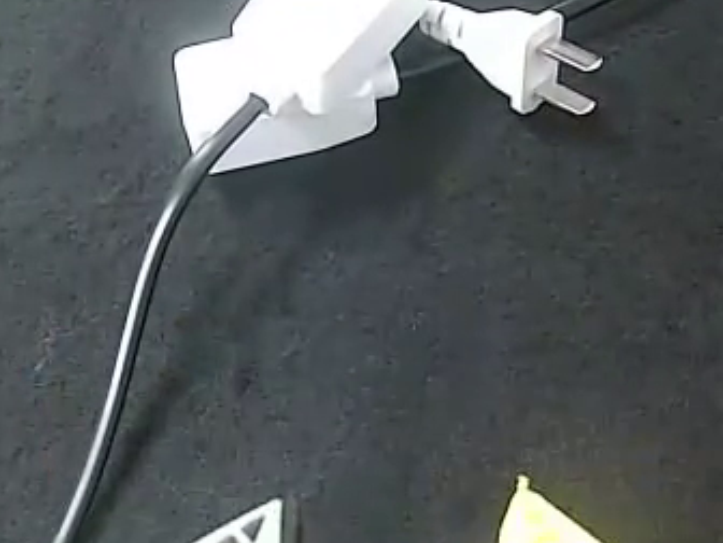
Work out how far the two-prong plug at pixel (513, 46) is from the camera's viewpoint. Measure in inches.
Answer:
10.3 in
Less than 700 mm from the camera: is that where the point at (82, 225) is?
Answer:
yep
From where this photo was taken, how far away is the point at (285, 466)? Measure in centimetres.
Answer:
23.0 cm
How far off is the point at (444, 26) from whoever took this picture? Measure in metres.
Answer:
0.278 m
